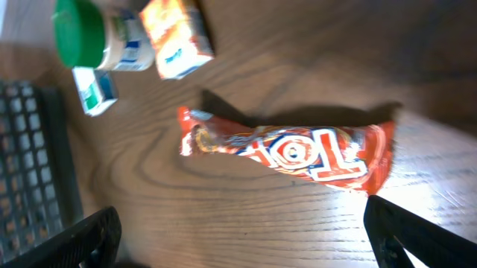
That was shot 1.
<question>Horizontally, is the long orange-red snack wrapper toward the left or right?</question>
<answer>right</answer>
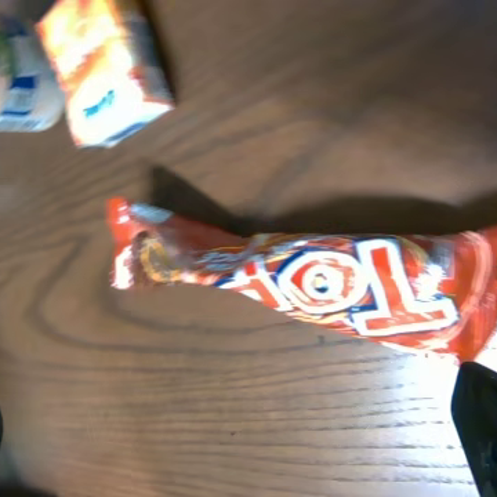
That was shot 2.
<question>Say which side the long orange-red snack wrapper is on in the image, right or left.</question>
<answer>right</answer>
